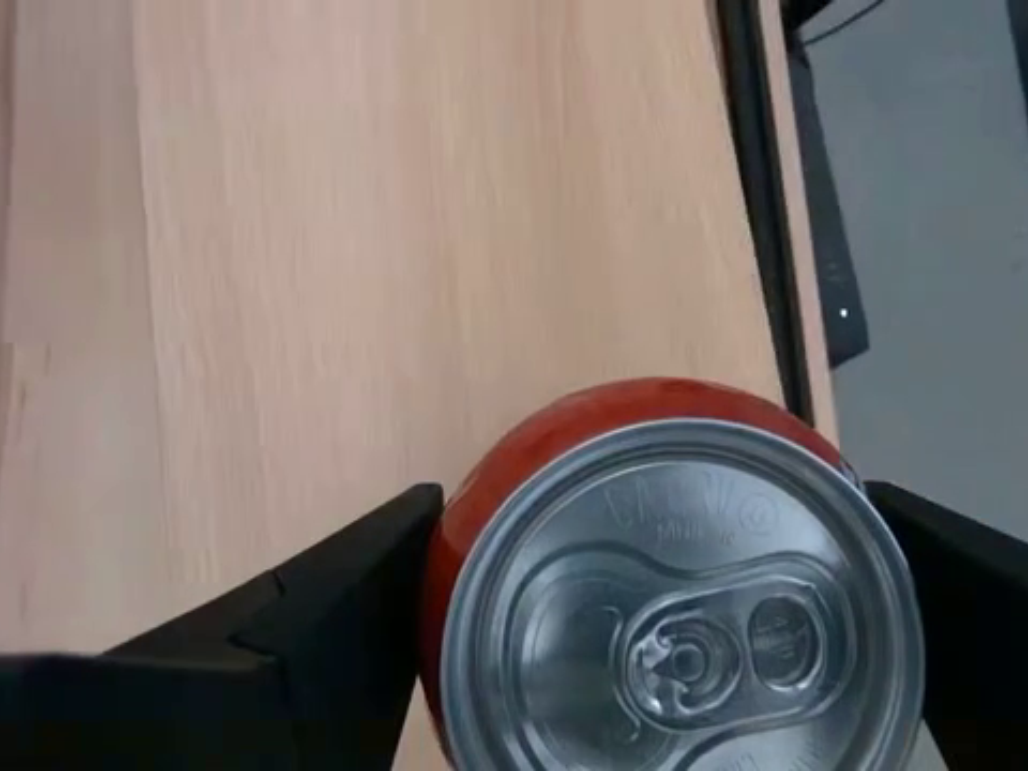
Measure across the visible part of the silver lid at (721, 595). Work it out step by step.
Real size ≈ 5.2 cm
Edges: (452, 595), (913, 595)
Apparent size = 913 − 452 = 461 px
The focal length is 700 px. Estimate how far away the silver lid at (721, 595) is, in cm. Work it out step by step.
Depth = focal length × real size ÷ apparent size = 700 × 5.2 ÷ 461 = 7.9 cm
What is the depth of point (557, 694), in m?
0.07
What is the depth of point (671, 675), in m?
0.07
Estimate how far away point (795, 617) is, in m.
0.08
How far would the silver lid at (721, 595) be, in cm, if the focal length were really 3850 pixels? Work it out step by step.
Depth = focal length × real size ÷ apparent size = 3850 × 5.2 ÷ 461 = 43.4 cm
